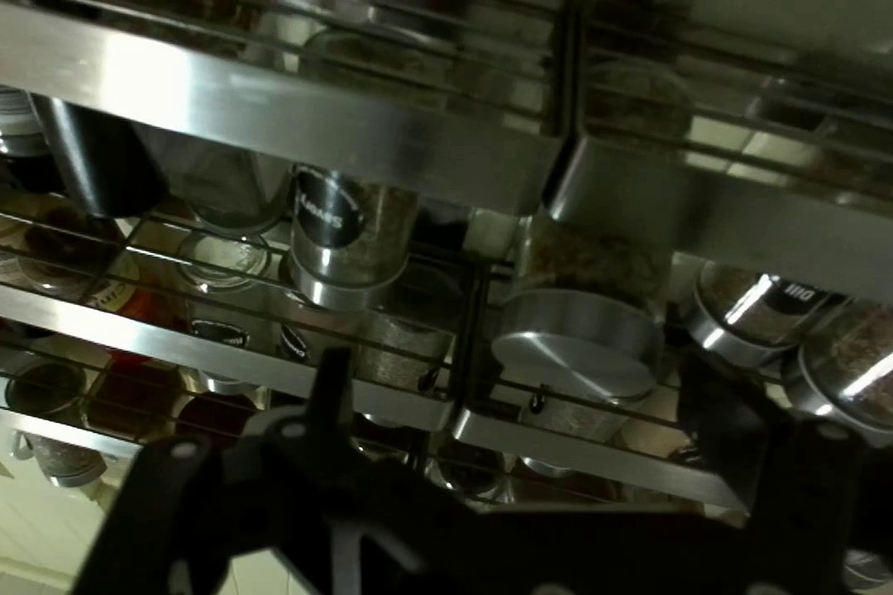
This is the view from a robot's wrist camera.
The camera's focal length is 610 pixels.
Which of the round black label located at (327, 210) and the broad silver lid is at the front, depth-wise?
broad silver lid
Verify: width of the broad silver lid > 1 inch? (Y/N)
Y.
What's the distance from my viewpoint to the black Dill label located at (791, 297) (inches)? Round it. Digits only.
8
